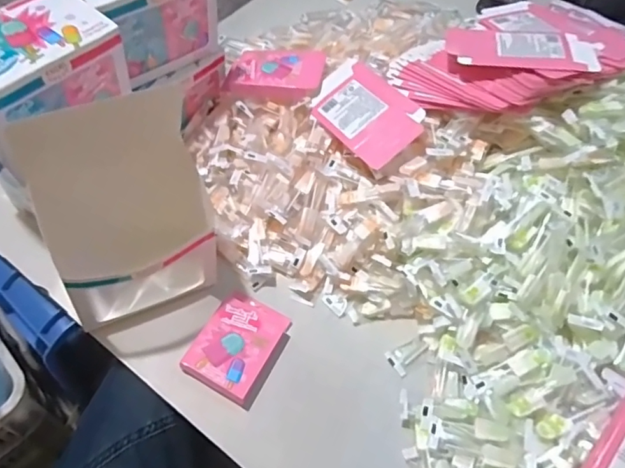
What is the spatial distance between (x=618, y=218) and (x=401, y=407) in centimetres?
32.7

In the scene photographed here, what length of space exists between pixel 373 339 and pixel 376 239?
0.401 ft

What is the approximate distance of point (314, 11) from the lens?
0.998 meters

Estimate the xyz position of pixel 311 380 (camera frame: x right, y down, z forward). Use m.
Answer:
(-0.003, 0.170, 0.576)

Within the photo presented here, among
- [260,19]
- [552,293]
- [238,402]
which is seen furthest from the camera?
[260,19]

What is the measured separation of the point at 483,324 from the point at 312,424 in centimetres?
22.9

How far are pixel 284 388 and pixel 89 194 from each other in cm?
30.2

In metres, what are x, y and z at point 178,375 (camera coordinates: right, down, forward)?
(-0.155, 0.162, 0.551)

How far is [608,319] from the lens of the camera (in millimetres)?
563

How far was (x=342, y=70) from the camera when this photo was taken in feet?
2.354

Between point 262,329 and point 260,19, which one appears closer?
point 262,329

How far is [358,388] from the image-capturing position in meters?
0.575

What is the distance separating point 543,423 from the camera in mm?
546

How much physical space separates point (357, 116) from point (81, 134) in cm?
36.5

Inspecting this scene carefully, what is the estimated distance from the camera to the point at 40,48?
47.4cm

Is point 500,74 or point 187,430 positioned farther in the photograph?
point 500,74

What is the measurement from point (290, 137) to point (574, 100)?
14.39 inches

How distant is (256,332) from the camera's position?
57.1 centimetres

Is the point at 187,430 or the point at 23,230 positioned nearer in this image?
the point at 187,430

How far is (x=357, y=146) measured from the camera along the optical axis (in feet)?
2.155

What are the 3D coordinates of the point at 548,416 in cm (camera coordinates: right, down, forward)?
(24.4, 19.1, 54.7)

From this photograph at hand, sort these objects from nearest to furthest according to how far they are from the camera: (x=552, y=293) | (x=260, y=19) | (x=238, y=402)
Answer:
(x=238, y=402), (x=552, y=293), (x=260, y=19)

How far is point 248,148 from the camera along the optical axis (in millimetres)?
669
